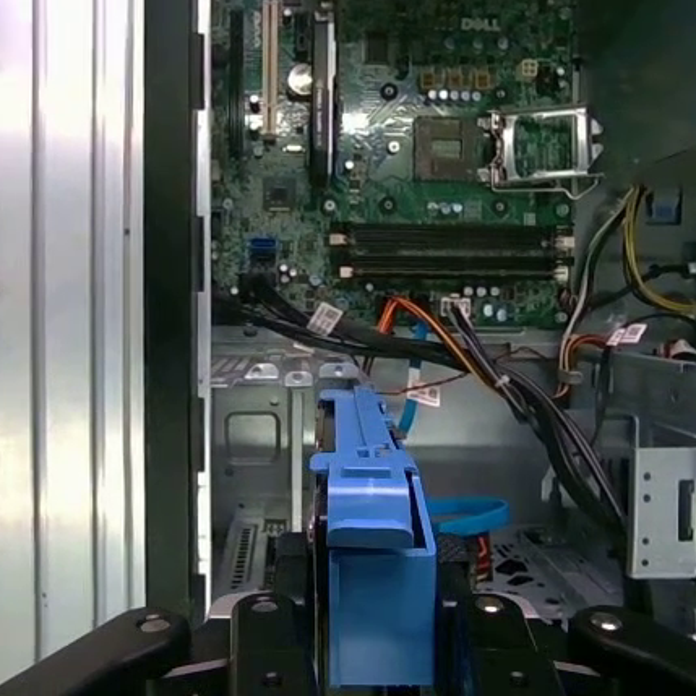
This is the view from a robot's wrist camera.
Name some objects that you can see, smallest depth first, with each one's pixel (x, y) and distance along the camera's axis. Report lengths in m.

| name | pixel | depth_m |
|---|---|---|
| black RAM slot | [360, 266] | 0.412 |
| black RAM slot | [236, 93] | 0.414 |
| black RAM slot | [360, 237] | 0.417 |

